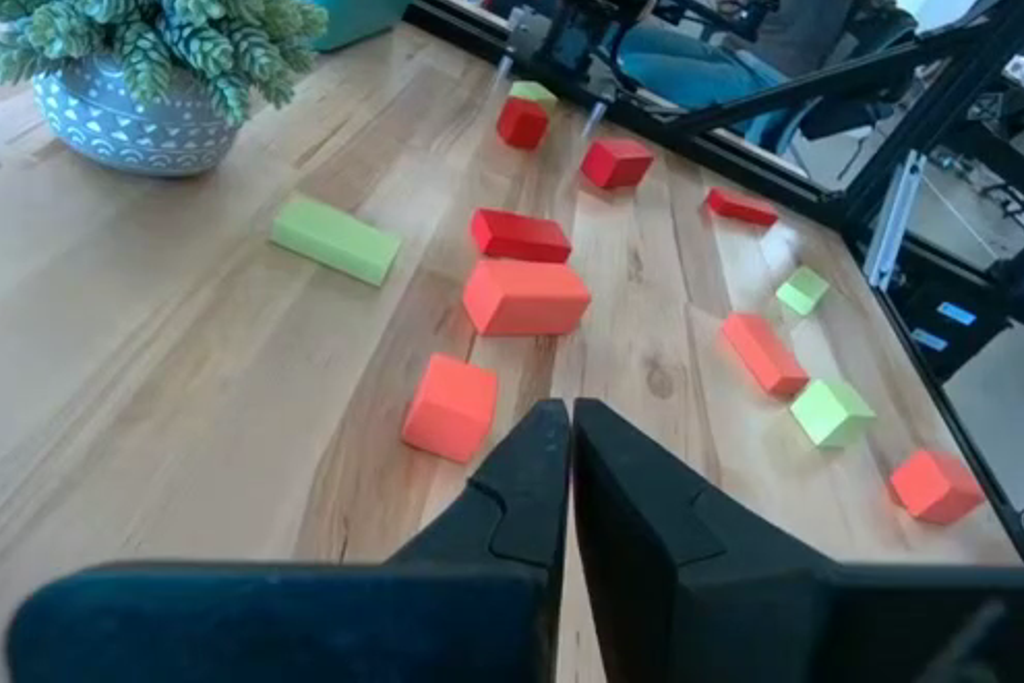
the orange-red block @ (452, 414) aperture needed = 1.3 in
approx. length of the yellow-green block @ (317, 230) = 2.4 in
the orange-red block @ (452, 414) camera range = 10.5 in
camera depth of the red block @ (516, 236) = 16.6 in
